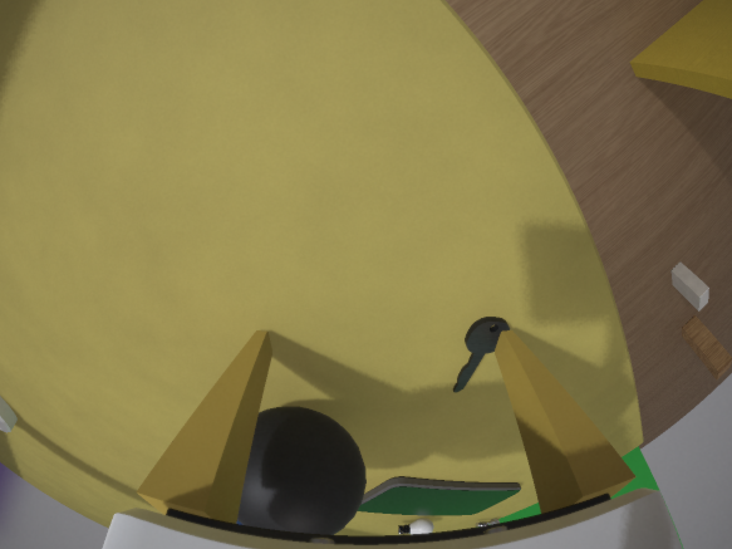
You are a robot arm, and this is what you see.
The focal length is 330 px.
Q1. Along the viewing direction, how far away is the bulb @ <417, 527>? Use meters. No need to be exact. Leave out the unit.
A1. 0.27

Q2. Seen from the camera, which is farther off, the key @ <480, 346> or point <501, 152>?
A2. key @ <480, 346>

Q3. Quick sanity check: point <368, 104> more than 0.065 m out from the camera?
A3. Yep.

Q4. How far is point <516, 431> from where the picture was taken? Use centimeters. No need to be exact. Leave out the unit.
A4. 19

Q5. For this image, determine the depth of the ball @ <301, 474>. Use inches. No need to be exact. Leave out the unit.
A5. 4

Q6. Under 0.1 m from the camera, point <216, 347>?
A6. Nope.

